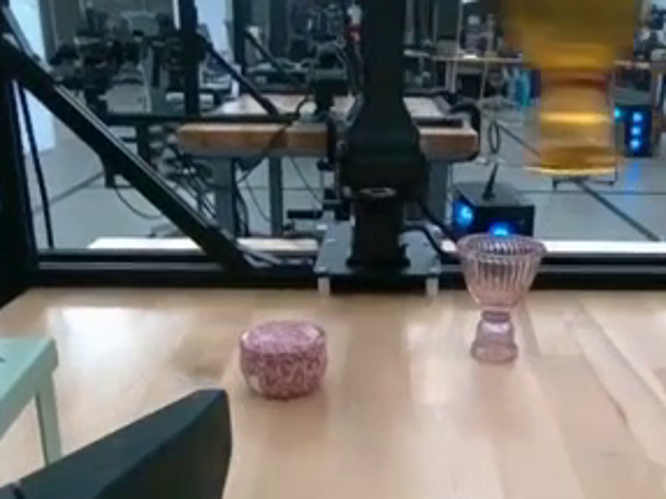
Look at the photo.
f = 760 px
Relative to the camera, the small round pink patterned cup @ (x=281, y=346) sits at a depth of 20.6 inches.
A gripper closing on the small round pink patterned cup @ (x=281, y=346) needs an opening of about 2.3 inches.
